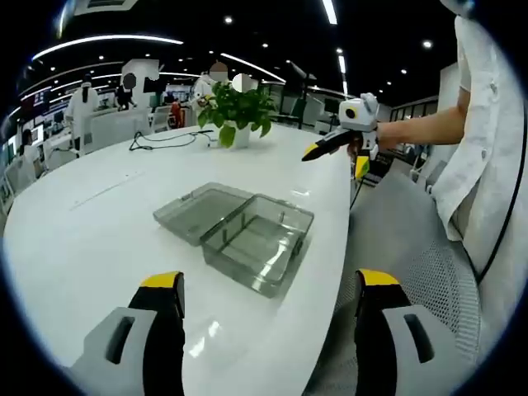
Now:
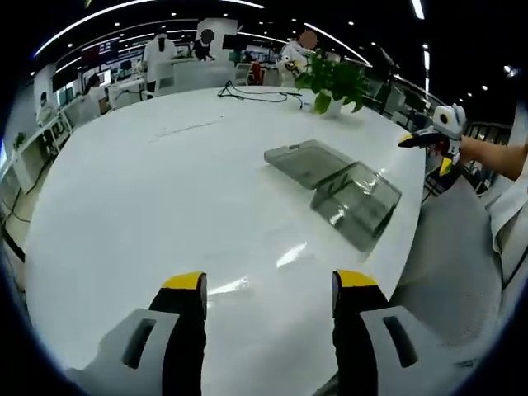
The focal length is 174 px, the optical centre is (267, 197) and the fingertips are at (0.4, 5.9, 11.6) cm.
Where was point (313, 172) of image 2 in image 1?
[203, 223]
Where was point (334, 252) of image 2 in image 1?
[239, 308]
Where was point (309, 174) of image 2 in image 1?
[196, 228]
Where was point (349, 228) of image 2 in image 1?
[253, 275]
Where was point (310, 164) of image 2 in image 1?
[204, 212]
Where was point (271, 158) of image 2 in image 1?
[161, 218]
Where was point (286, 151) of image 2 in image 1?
[178, 204]
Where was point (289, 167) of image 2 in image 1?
[178, 224]
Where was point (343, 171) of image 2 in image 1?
[237, 212]
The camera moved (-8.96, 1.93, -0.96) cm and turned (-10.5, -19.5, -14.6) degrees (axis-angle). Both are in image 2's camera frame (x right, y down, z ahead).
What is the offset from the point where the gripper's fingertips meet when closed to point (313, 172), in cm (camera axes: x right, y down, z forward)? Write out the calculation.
In image 1: (203, 223)
Lens distortion: too large to triangulate
Estimated depth ≈ 29.4 cm
Right of the camera ≈ 8.1 cm
Down from the camera ≈ -4.3 cm
From the fingertips = (right, down, depth) - fingertips = (8.1, -4.3, 29.4) - (0.4, 5.9, 11.6) = (7.7, -10.2, 17.8) cm
Between the fingers? no
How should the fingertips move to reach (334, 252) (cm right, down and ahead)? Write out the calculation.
In image 1: (239, 308)
Lens distortion: too large to triangulate
Estimated depth ≈ 21.4 cm
Right of the camera ≈ 9.0 cm
Down from the camera ≈ 7.5 cm
From the fingertips = (right, down, depth) - fingertips = (9.0, 7.5, 21.4) - (0.4, 5.9, 11.6) = (8.6, 1.6, 9.8) cm
Between the fingers? no
